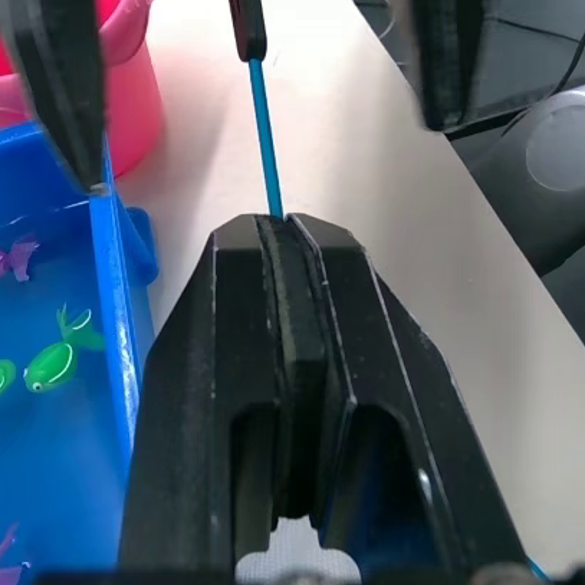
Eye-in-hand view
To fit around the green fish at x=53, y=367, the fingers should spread 0.016 m.
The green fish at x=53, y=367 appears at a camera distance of 0.237 m.
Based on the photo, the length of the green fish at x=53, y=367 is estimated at 0.024 m.
